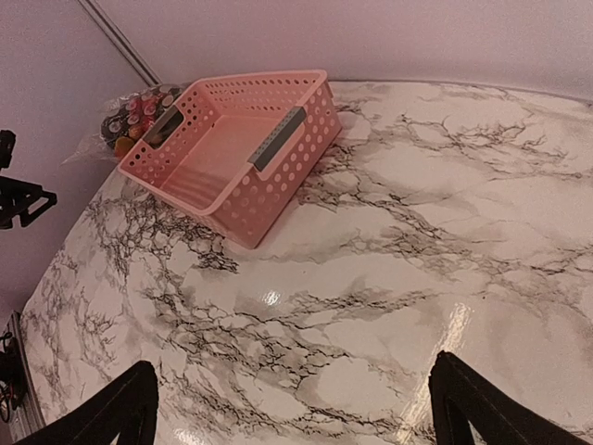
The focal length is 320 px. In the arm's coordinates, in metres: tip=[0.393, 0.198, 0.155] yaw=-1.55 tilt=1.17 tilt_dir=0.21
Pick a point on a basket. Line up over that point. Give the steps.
Basket: at (229, 153)
Where the gripper would land: (377, 407)
Offset right in the picture ≈ -0.163 m
Offset up in the picture ≈ 0.355 m
Picture right, in the arm's axes = (cos(yaw), sin(yaw)) = (cos(-1.55), sin(-1.55)) = (0.021, -1.000)
Picture up, in the arm's axes = (-sin(yaw), cos(yaw)) = (1.000, 0.021)
Move = offset right * picture right + offset up * picture up = -0.163 * (0.021, -1.000) + 0.355 * (1.000, 0.021) = (0.352, 0.170) m
New position = tip + move = (0.393, 0.198) + (0.352, 0.170) = (0.745, 0.368) m
Distance to move = sqrt(0.352^2 + 0.170^2) = 0.391 m
Already lined up (within 0.02 m)? 0.391 >= 0.02, so no
